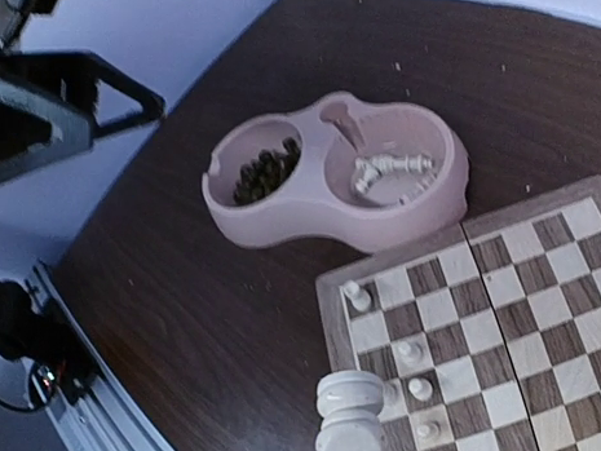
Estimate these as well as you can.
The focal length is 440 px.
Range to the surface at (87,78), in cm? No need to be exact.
26 cm
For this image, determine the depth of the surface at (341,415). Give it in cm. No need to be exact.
9 cm
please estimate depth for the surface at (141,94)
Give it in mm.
267 mm
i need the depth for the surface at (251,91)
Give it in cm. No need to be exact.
65 cm
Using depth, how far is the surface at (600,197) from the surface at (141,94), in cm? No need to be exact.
37 cm
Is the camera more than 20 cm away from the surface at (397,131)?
yes
